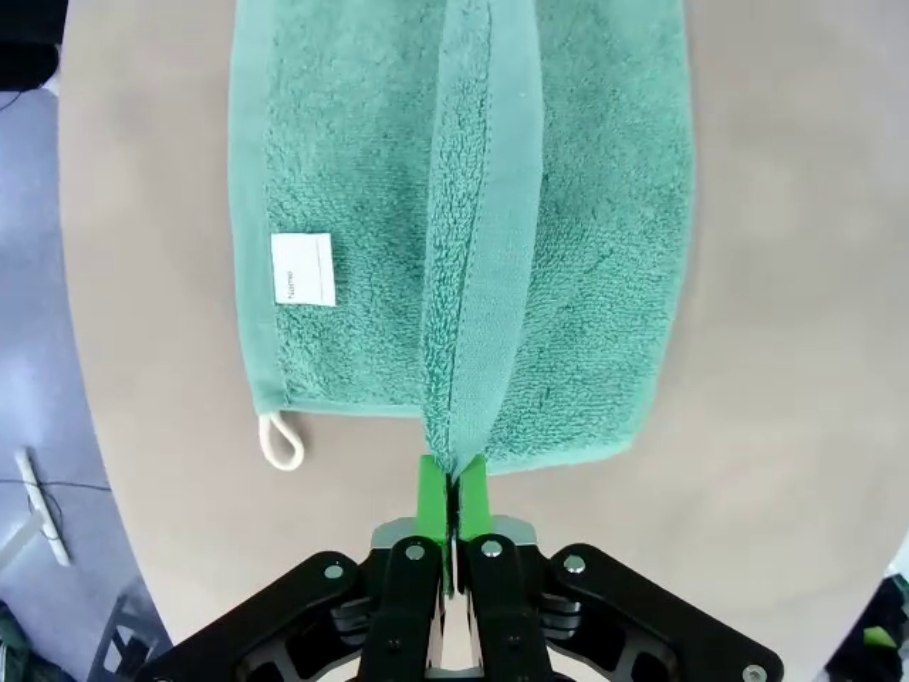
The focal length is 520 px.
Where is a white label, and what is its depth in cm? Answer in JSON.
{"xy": [301, 269], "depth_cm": 21.6}
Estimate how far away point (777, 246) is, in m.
0.21
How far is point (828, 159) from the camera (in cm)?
19.8
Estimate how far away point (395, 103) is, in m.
0.19
